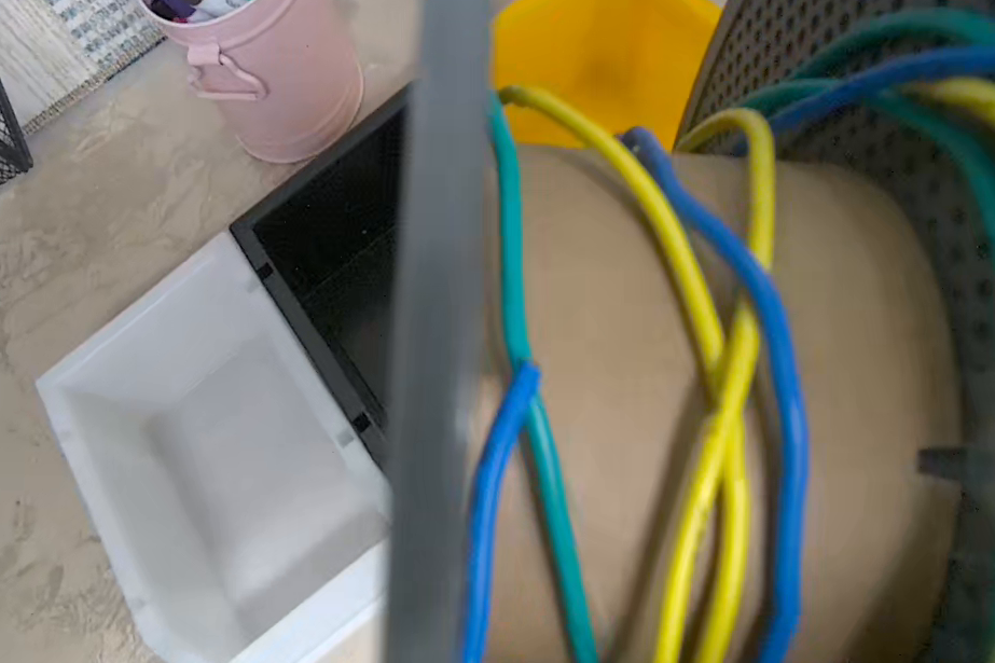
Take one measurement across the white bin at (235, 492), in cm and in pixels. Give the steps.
Physical size ≈ 18.4 cm
Opposite edges: (113, 320), (324, 655)
Apparent size = √((324 − 113)² + (655 − 320)²) = 396 px
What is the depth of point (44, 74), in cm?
53.0
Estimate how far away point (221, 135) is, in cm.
48.7
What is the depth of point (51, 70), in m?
0.530
